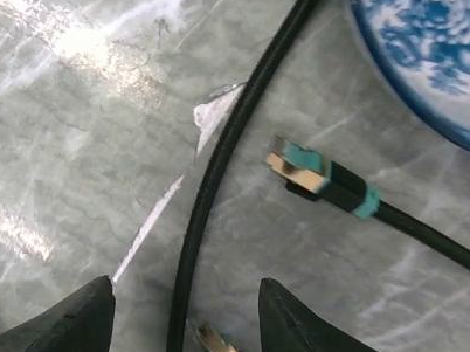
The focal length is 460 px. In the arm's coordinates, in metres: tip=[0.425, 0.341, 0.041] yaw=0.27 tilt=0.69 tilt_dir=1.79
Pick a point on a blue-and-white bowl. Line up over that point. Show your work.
Blue-and-white bowl: at (463, 30)
Where the gripper would land: (184, 272)
Error right in the picture ≈ 0.092 m
Error up in the picture ≈ 0.084 m
Picture right, in the arm's axes = (cos(yaw), sin(yaw)) = (cos(0.27), sin(0.27)) = (0.964, 0.267)
Picture up, in the arm's axes = (-sin(yaw), cos(yaw)) = (-0.267, 0.964)
Move = error right × picture right + error up × picture up = 0.092 × (0.964, 0.267) + 0.084 × (-0.267, 0.964) = (0.066, 0.106) m
Target = tip + move = (0.425, 0.341) + (0.066, 0.106) = (0.491, 0.447) m
Length of the move = √(0.066² + 0.106²) = 0.125 m
Already lined up (within 0.02 m)? 0.125 ≥ 0.02, so no
